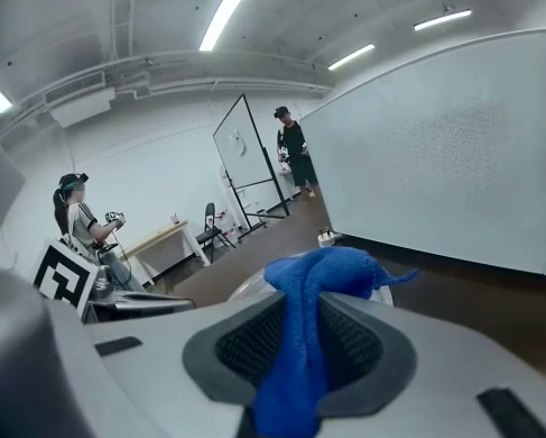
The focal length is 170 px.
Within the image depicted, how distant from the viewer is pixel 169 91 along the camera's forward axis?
2.283 metres

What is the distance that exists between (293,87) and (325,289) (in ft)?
16.490

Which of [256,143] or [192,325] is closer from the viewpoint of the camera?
[192,325]

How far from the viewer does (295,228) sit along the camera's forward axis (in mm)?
513

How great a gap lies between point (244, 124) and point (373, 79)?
1.748m

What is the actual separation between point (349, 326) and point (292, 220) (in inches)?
20.55

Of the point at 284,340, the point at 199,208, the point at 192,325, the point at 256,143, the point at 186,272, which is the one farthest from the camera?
the point at 199,208

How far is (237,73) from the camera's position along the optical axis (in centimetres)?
287.4

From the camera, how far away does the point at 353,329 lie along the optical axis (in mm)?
66

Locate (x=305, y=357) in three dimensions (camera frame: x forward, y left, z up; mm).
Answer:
(88, -17, -86)

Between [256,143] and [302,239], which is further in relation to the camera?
[256,143]

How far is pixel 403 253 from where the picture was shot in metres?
0.223

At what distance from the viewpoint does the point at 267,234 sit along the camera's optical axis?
56.2cm

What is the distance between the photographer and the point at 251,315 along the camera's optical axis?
3.00 inches

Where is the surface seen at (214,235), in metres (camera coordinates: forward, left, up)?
(2.345, 0.810, -0.227)

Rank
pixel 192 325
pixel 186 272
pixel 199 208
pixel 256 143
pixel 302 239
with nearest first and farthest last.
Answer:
pixel 192 325, pixel 302 239, pixel 256 143, pixel 186 272, pixel 199 208

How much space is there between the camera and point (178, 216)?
112.22 inches

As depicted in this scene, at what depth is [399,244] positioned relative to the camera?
0.218 meters

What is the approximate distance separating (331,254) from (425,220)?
0.528 feet

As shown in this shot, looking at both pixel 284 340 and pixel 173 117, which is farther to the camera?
pixel 173 117

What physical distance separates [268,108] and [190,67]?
191.7 cm

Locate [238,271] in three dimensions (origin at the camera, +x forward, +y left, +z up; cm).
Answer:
(40.9, 8.6, -12.7)

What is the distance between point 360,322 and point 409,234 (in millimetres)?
206
